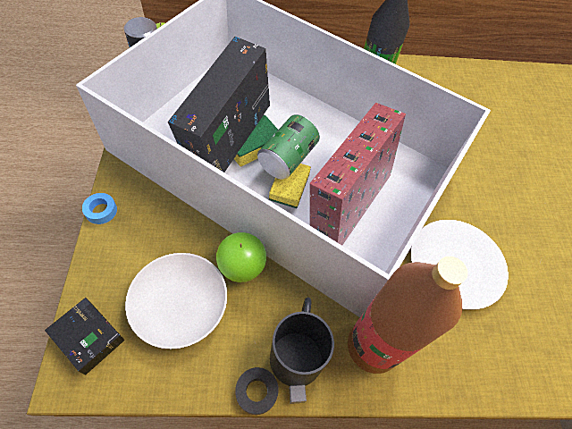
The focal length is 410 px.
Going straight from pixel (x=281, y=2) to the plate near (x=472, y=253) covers 31 inches.
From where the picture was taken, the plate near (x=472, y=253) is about 31 inches away.
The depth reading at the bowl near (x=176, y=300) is 27 inches.
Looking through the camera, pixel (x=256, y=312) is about 27 inches away.
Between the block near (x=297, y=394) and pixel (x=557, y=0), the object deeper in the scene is pixel (x=557, y=0).
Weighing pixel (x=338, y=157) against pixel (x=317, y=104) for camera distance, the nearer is pixel (x=338, y=157).
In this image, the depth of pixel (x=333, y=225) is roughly 27 inches.
